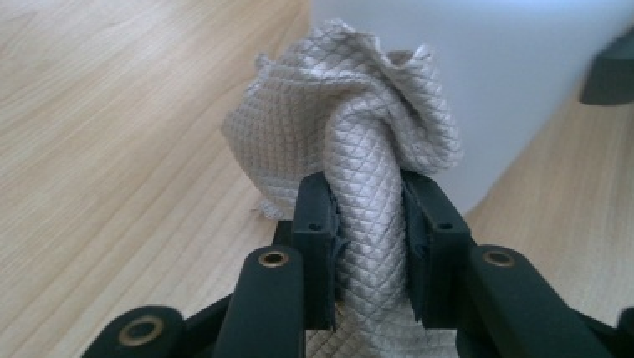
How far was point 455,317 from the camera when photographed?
74mm

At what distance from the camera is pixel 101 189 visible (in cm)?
17.9

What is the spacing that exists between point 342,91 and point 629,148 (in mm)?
197

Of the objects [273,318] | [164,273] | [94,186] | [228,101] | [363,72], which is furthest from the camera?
[228,101]

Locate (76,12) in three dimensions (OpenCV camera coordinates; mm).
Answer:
(-158, -109, 242)

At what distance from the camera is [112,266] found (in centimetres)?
16.1

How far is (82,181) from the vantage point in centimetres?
18.2

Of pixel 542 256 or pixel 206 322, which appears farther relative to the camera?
pixel 542 256

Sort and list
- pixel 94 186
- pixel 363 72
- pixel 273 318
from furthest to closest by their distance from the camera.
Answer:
pixel 94 186 → pixel 363 72 → pixel 273 318

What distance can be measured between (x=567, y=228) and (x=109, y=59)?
0.884 ft

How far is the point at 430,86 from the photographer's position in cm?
8.0

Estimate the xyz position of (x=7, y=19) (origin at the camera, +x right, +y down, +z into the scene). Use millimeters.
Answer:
(-198, -102, 238)

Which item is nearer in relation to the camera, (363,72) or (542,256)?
(363,72)

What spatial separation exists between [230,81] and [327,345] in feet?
0.552

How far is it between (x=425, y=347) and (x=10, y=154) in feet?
0.708

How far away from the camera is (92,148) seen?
0.191 meters

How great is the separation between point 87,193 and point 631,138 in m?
0.290

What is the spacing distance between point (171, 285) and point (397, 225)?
0.373 feet

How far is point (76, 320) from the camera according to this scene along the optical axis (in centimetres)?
15.1

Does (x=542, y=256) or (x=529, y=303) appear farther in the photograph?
(x=542, y=256)

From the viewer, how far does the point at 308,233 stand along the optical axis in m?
0.073

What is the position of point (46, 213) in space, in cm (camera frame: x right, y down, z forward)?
(-12.7, 1.6, 17.3)

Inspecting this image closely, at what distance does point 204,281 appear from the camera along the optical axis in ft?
0.520
